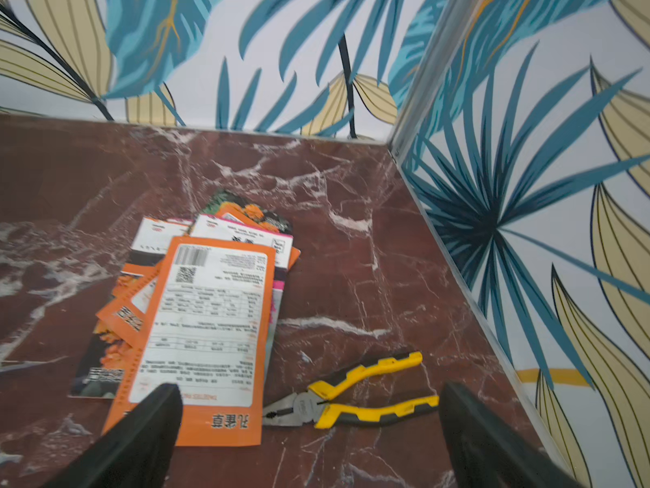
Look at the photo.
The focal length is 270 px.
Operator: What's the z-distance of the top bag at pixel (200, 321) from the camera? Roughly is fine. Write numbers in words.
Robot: Twenty-five centimetres.
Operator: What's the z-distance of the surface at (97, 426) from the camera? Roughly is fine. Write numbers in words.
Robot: Twenty-one centimetres.
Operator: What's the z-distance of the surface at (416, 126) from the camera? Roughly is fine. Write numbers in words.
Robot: Fifty-six centimetres.
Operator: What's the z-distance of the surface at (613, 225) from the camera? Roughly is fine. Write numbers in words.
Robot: Twenty-eight centimetres.
